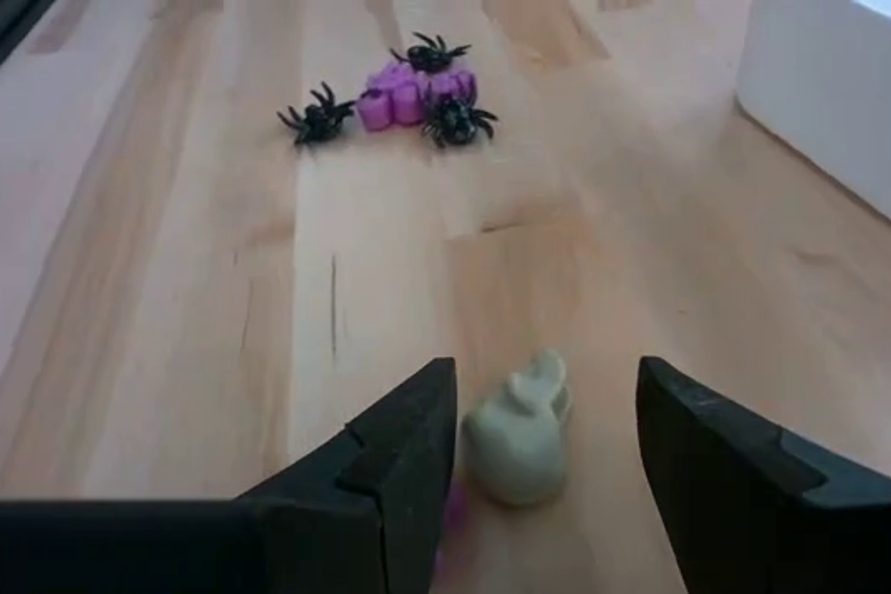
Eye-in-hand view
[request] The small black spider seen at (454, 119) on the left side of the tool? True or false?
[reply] True.
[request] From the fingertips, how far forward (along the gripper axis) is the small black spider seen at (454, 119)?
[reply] Around 0.112 metres.
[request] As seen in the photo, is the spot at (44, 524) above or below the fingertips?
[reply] Below.
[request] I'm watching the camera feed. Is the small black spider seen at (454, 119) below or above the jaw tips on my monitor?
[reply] Above.
